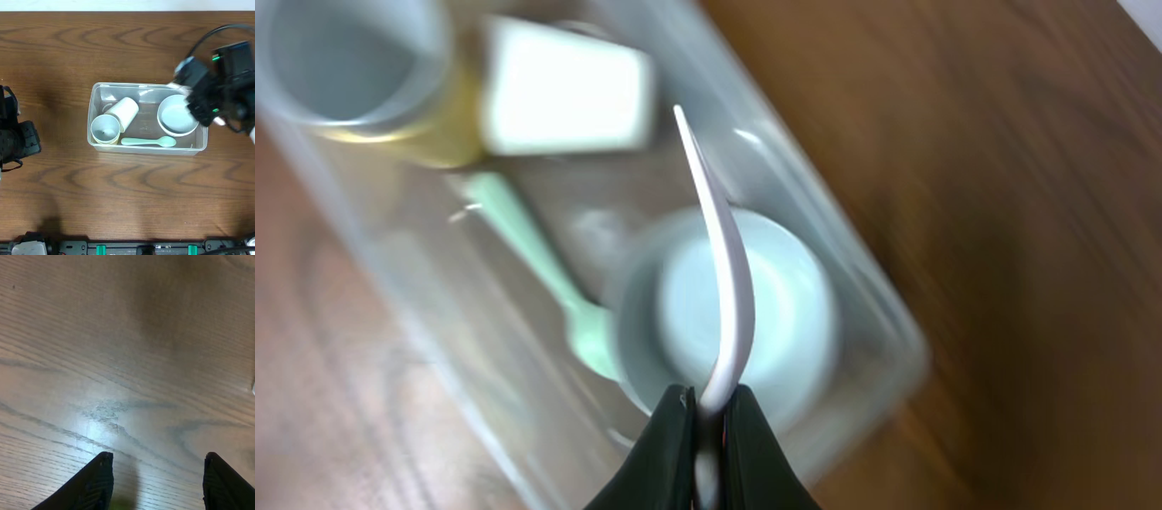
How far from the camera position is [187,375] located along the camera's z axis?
0.280 metres

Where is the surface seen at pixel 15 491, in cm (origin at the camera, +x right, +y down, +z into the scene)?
(-14.1, 13.9, 30.8)

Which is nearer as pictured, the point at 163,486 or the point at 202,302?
the point at 202,302

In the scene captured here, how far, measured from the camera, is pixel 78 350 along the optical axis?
280mm

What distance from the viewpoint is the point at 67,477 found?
0.995ft

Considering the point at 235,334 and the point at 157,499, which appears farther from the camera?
the point at 157,499

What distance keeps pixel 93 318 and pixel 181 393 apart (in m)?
0.138

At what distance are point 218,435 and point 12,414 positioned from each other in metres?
0.257

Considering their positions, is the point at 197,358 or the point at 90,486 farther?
the point at 197,358

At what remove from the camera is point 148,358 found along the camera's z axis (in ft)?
0.915

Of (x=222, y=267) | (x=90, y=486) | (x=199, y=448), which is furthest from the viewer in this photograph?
(x=199, y=448)

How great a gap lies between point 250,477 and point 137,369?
214 millimetres

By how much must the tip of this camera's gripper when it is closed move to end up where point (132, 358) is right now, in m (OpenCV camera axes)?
(-0.003, -0.064, 0.185)

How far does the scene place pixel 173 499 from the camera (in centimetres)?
30.4

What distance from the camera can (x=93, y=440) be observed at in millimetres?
295

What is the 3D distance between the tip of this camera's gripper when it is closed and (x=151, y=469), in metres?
0.220

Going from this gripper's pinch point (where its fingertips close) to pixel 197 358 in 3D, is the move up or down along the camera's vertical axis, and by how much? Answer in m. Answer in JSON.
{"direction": "up", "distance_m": 0.064}

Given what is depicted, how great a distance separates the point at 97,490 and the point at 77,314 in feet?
0.765

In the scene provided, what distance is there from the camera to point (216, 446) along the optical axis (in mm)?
292

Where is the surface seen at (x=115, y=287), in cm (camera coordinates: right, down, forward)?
(-1.3, -10.9, 26.9)

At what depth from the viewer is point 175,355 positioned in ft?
0.910

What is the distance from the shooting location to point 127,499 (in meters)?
0.305

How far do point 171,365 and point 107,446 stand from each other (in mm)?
131

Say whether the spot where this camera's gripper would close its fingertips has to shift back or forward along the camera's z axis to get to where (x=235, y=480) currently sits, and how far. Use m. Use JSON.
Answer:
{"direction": "back", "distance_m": 0.029}

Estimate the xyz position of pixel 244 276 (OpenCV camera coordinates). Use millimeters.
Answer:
(140, -127, 261)

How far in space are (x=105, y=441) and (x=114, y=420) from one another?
0.097 feet

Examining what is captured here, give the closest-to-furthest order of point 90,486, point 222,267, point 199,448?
point 90,486 < point 222,267 < point 199,448
